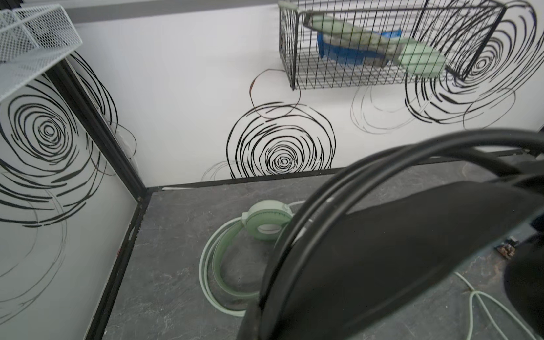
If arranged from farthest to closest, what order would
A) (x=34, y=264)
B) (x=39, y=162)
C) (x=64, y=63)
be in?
(x=64, y=63) > (x=39, y=162) > (x=34, y=264)

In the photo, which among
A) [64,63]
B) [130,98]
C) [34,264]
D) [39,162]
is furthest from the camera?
[130,98]

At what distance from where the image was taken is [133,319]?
390 mm

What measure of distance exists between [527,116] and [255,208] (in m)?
0.79

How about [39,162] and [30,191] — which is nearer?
[30,191]

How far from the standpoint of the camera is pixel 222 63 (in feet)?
1.57

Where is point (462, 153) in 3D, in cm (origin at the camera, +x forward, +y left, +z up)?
(7.9, -6.7, 0.5)

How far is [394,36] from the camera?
1.100 feet

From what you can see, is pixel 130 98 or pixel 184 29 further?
pixel 130 98

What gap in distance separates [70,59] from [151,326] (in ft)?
1.70

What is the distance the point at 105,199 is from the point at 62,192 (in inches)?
4.37

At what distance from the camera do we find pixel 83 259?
43.2 cm

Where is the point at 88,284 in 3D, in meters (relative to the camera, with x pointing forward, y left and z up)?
(0.433, 0.380, -0.222)

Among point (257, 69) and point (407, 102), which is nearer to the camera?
point (257, 69)

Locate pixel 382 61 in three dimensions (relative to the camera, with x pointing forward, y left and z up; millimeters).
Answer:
(346, -167, 153)

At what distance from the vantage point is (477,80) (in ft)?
1.83

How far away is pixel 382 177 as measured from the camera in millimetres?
71

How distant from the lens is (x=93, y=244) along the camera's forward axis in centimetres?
46.3

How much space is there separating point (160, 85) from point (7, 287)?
411 mm

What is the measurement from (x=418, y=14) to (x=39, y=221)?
758 millimetres

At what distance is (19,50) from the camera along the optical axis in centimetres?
31.5

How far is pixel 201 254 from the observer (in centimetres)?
43.7

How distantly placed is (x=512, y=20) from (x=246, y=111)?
58.1 cm
